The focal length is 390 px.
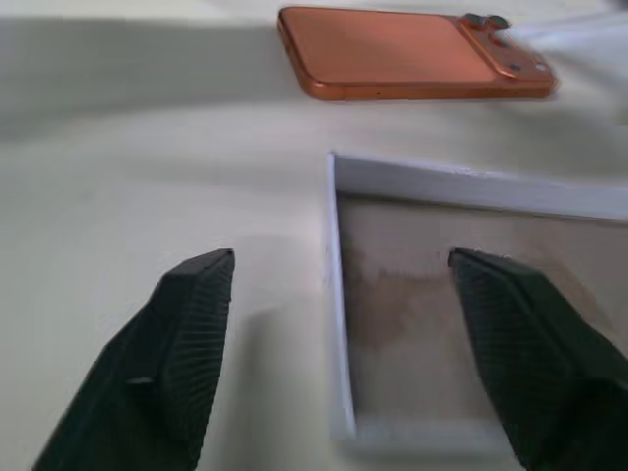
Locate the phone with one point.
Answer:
(392,54)

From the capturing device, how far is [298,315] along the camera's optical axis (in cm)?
12.0

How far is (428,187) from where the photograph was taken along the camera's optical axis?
15.5cm

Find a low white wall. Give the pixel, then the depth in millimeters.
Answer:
(461,181), 155 millimeters

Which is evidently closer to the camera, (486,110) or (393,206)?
(393,206)

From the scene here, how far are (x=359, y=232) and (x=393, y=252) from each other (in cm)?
1.4

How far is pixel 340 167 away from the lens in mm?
148

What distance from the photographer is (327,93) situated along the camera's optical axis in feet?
0.631

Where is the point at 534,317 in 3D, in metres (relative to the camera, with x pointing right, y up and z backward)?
(0.039, -0.014, -0.066)

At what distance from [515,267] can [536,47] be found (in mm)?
273

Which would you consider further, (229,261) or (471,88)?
(471,88)

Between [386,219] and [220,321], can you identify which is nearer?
[220,321]

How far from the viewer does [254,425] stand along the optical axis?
10.0 cm

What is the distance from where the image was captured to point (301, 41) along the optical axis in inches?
8.29

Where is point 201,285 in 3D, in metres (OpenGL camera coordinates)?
(-0.021, -0.010, -0.075)

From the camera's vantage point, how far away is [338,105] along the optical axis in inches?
7.74

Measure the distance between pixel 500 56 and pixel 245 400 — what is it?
24.4cm

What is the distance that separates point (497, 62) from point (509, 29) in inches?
3.38

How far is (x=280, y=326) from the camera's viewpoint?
0.384 ft
